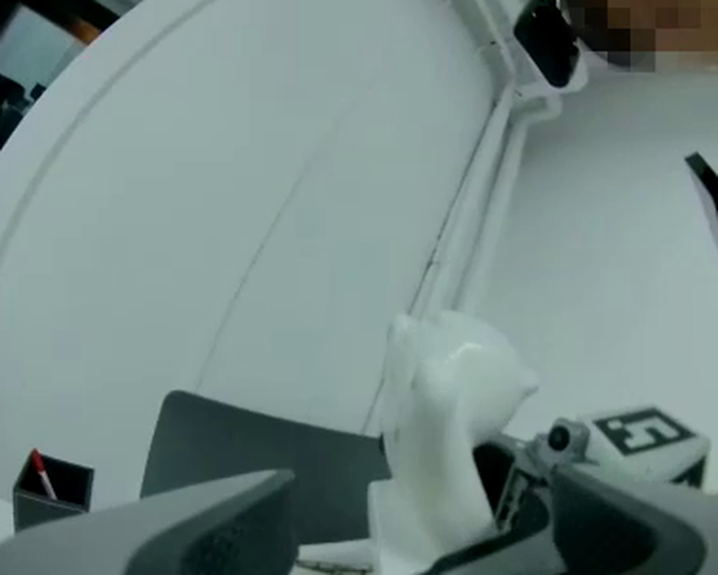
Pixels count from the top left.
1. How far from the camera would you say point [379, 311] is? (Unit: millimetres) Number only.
838
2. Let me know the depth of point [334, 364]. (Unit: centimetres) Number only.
75.0
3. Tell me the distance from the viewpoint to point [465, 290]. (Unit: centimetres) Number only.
101.5
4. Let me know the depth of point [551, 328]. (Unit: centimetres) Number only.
82.9
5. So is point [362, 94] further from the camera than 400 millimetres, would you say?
yes
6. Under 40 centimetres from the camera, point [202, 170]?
no
